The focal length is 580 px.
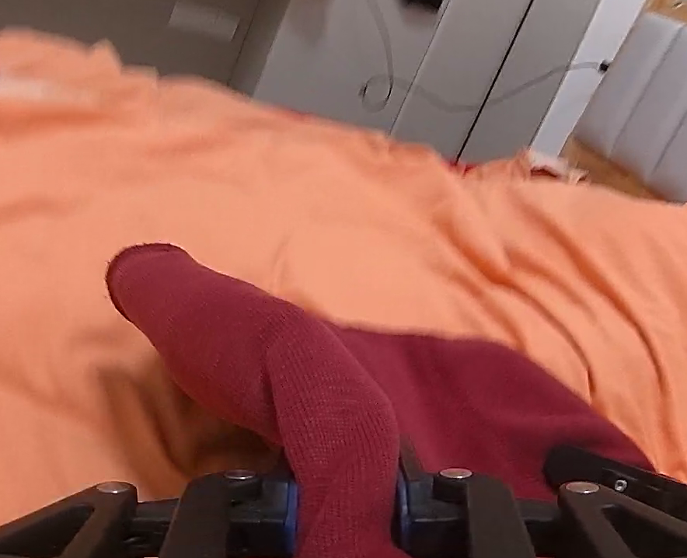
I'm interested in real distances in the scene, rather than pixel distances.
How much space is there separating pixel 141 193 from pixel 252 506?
1.060 ft

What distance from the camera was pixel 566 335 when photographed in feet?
1.29

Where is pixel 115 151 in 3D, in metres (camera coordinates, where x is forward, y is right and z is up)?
(0.419, -0.176, 0.100)

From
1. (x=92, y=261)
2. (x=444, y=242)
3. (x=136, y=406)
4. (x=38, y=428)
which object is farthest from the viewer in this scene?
(x=444, y=242)

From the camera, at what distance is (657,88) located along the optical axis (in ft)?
4.06

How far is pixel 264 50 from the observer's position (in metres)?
1.67

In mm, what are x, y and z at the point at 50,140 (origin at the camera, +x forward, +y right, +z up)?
(397, -223, 108)

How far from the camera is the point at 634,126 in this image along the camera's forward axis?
1.29 m

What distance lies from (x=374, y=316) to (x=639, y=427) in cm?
20.5

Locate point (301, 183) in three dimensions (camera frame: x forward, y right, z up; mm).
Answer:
(513, -38, 85)

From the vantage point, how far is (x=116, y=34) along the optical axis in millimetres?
1836

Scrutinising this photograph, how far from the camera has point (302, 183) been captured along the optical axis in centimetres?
51.5

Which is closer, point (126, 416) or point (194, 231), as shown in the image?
point (126, 416)

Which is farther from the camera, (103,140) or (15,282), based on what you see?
(103,140)

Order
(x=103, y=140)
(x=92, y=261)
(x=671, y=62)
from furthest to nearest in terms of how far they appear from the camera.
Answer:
(x=671, y=62) → (x=103, y=140) → (x=92, y=261)

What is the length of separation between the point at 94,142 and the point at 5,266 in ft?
0.62

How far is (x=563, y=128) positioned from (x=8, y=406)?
1974 millimetres

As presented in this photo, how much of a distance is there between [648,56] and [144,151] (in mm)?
1339

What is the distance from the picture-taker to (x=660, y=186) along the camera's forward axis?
3.922 ft

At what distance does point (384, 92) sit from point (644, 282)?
141.9 cm

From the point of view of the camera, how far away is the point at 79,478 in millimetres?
186

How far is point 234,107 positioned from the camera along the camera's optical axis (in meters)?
1.05
